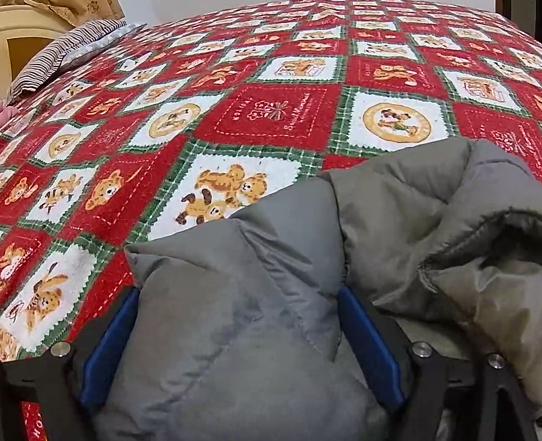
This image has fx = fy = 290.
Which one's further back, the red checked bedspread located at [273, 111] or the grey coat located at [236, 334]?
the red checked bedspread
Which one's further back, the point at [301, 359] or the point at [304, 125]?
the point at [304, 125]
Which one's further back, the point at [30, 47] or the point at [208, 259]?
the point at [30, 47]
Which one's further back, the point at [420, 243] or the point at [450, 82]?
the point at [450, 82]
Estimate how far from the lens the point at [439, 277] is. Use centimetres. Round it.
around 9 cm
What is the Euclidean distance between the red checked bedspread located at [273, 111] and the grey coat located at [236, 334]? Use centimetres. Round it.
around 16 cm
